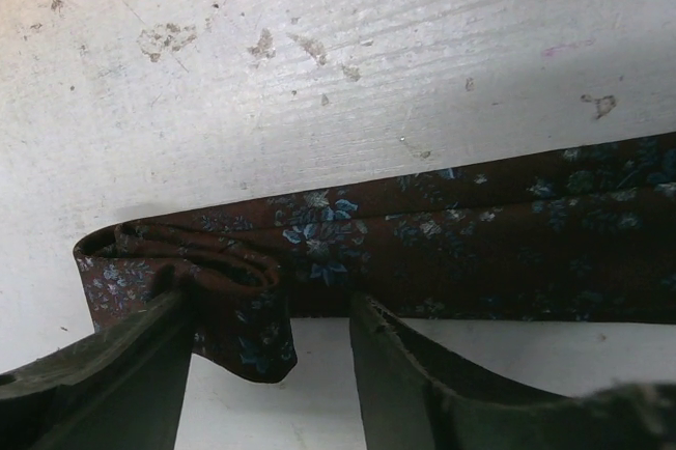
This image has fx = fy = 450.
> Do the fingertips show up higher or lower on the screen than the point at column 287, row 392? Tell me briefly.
In the image, the fingertips appear higher than the point at column 287, row 392.
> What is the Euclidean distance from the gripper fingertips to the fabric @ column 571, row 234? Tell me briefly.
3.5 inches.
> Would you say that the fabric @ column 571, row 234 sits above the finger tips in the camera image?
Yes.
